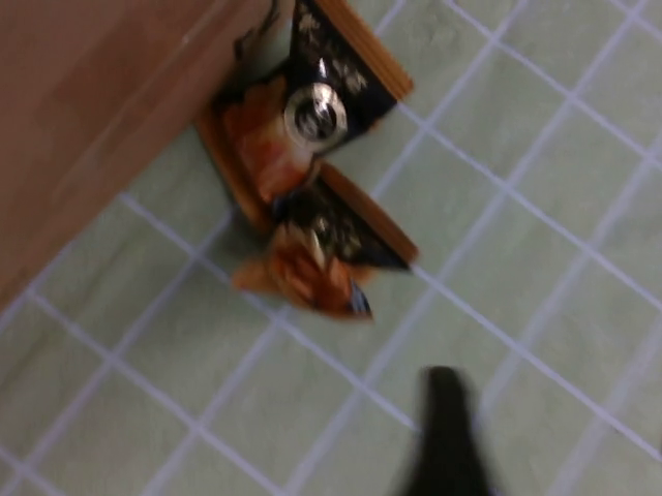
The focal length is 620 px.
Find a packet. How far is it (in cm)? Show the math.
Location: (338, 82)
Opposite edges: (222, 175), (369, 30)
Size in pixels = sqrt((369 - 222)^2 + (175 - 30)^2) = 206 px
Physical size: about 7.8 cm
Distance from the camera = focal length * physical size / size in pixels = 620 * 7.8 / 206 = 23.5 cm
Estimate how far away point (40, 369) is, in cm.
23.6
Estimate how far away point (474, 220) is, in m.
0.258
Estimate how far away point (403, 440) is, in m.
0.241
